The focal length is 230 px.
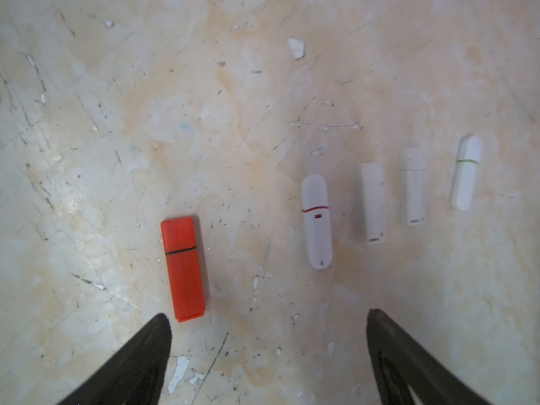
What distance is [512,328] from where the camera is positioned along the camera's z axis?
0.778ft

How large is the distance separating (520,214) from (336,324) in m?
0.220

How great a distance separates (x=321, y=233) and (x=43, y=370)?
0.170 meters

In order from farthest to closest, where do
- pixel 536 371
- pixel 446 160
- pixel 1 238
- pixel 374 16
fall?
pixel 536 371, pixel 446 160, pixel 374 16, pixel 1 238

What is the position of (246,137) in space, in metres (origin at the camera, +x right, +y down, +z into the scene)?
(-0.015, -0.038, 0.142)

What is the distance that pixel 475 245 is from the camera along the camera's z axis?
0.212 metres

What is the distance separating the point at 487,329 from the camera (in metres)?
0.225

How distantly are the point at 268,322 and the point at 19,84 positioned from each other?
184mm

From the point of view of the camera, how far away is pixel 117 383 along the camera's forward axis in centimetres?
6.5

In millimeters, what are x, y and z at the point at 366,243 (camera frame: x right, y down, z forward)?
(73, 29, 174)

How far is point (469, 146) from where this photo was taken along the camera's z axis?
0.631ft

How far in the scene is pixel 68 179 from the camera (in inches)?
4.60

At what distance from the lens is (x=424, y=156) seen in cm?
18.3

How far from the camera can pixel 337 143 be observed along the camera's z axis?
0.531 feet

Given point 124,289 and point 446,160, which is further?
point 446,160

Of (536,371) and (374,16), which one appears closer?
(374,16)

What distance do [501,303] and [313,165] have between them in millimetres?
240
